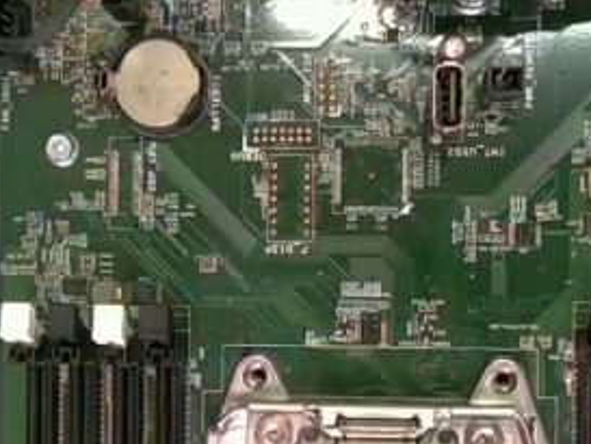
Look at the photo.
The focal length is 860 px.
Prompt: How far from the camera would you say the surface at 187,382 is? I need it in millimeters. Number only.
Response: 196

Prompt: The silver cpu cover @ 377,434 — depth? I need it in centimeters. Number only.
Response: 18.6

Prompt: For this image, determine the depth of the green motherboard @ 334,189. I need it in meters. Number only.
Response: 0.197

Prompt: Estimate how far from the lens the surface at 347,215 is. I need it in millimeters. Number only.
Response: 196

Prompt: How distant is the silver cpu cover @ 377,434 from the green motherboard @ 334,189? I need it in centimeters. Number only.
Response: 5.6

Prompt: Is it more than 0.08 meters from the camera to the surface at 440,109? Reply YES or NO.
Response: YES

